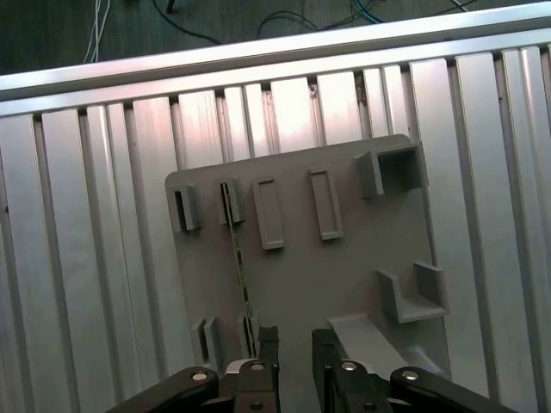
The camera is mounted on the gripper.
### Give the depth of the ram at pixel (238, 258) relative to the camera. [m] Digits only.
0.271

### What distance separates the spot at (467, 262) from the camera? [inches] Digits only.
11.3

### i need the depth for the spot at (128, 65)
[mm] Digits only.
290

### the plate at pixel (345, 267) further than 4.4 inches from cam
yep

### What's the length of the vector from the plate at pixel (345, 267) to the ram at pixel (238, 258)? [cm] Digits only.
8.8

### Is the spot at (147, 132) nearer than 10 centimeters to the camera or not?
nope

